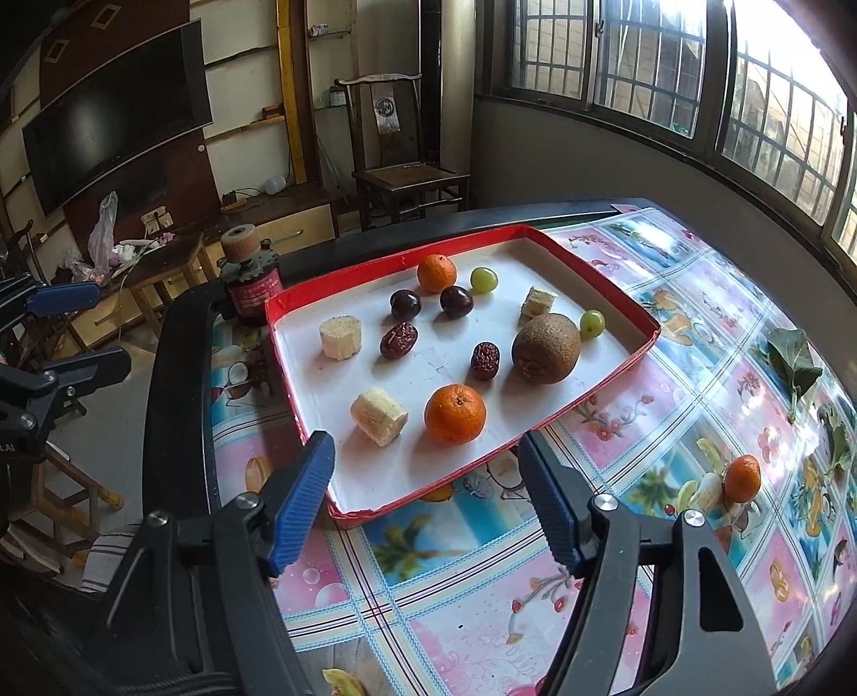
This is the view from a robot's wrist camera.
### If you slide a sheet of paper down over the printed photo from its top edge, which of the green grape @ (x=483, y=279) or the bigger tangerine @ (x=456, y=411) gets hidden first?
the green grape

### With one ping from a sonar on the camera, would it pick up the echo off the green grape @ (x=483, y=279) before the one off the bigger tangerine @ (x=456, y=411)?
no

